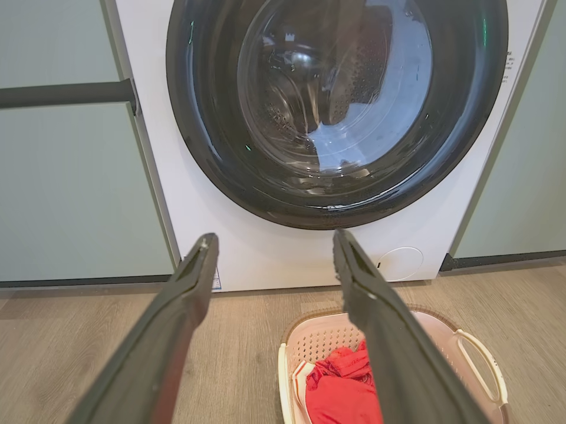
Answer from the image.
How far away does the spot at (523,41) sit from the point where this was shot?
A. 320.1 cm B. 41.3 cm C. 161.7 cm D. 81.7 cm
B
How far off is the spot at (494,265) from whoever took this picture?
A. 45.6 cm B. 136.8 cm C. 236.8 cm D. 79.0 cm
D
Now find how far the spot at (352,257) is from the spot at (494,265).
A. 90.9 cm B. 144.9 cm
A
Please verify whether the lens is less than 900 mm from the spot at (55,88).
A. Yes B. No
A
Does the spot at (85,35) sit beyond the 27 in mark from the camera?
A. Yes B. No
B
